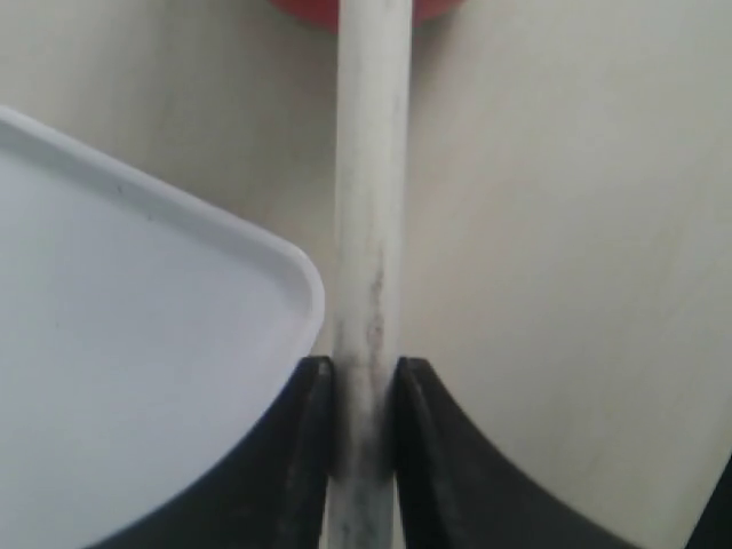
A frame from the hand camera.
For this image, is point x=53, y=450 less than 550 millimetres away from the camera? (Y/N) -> Y
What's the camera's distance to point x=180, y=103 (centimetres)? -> 26.1 centimetres
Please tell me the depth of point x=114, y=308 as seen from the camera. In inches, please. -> 10.2 inches
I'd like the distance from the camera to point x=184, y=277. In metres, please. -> 0.261 metres
